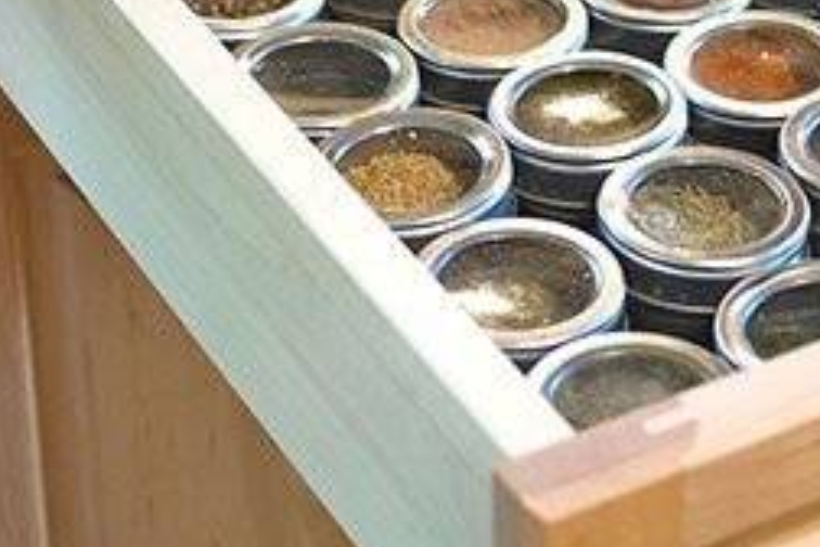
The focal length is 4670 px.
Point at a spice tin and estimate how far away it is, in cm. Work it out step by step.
Pixel: (697, 229)
Endpoints: (619, 258), (802, 193)
Apparent size = √((802 - 619)² + (258 - 193)²) = 194 px
Actual size ≈ 6.6 cm
Distance from the camera = focal length × actual size / apparent size = 4670 × 6.6 / 194 = 158.9 cm
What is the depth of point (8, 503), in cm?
188.2
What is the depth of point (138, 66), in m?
1.579
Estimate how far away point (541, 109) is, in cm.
164.3
